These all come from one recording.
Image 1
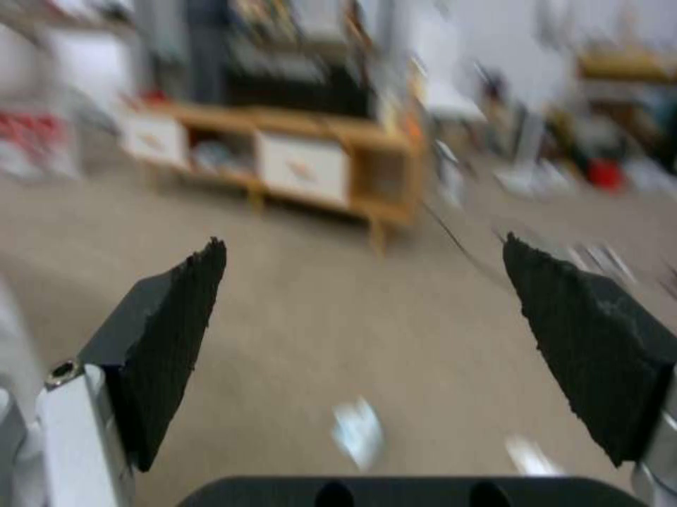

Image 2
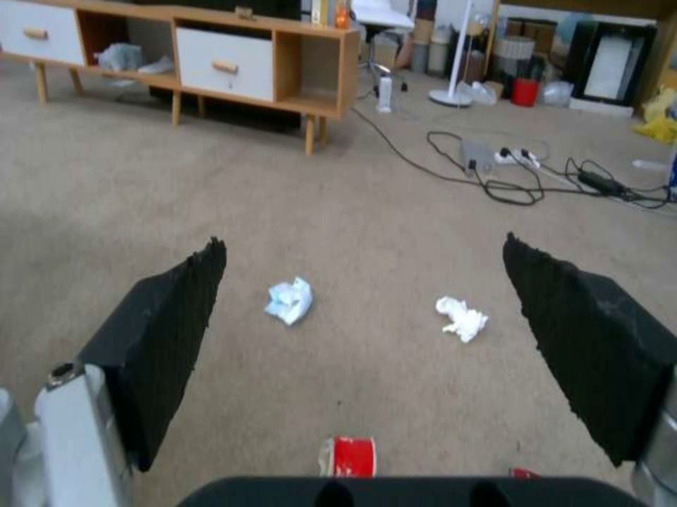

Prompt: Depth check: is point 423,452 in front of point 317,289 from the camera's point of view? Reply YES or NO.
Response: YES

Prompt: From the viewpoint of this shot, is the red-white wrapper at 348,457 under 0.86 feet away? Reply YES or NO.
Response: NO

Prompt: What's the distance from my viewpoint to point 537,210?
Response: 4.2 feet

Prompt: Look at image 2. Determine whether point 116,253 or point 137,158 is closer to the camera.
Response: point 116,253

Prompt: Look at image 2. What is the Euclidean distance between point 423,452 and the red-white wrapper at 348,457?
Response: 0.4 feet

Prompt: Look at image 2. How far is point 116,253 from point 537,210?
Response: 4.6 feet

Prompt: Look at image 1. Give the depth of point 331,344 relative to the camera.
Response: 3.4 feet

